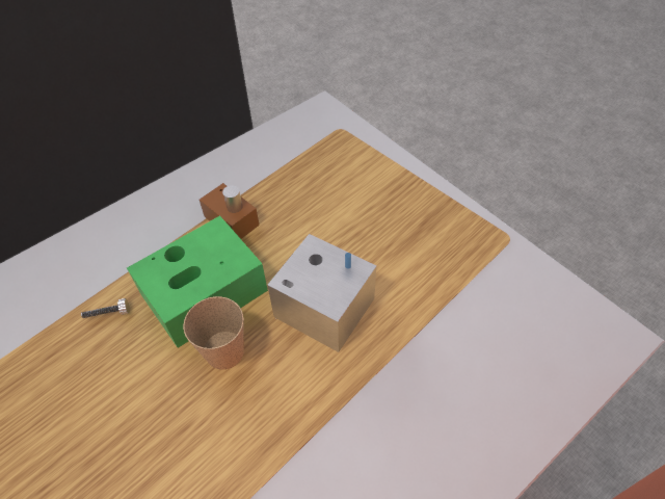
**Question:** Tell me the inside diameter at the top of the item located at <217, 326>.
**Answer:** 61 millimeters

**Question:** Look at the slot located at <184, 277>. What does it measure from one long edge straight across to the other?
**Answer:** 19 millimeters

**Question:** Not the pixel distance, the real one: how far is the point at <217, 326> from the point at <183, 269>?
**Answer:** 77 millimeters

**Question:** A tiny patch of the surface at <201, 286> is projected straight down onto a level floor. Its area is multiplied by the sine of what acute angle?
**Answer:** 90 degrees

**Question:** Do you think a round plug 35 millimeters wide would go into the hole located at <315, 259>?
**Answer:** nope

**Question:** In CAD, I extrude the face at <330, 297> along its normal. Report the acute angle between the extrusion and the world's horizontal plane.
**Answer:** 90 degrees

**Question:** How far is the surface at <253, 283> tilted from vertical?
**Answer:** 0 degrees

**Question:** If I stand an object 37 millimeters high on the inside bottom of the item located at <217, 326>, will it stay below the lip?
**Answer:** yep

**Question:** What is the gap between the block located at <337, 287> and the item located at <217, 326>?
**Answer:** 39 millimeters

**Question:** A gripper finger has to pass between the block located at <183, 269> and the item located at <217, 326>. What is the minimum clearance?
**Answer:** 9 millimeters

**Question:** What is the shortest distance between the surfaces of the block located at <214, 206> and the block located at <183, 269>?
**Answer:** 9 millimeters

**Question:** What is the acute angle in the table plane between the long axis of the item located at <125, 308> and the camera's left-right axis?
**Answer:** 14 degrees

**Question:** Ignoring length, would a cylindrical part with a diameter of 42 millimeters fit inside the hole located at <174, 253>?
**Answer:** nope

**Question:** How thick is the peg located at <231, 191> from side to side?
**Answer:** 21 millimeters

